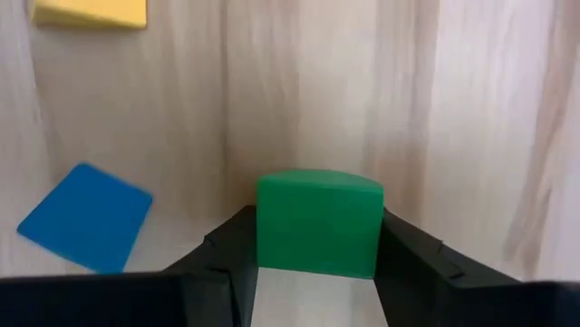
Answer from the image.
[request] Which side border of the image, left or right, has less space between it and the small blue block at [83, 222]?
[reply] left
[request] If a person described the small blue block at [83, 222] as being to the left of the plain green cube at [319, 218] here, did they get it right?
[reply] yes
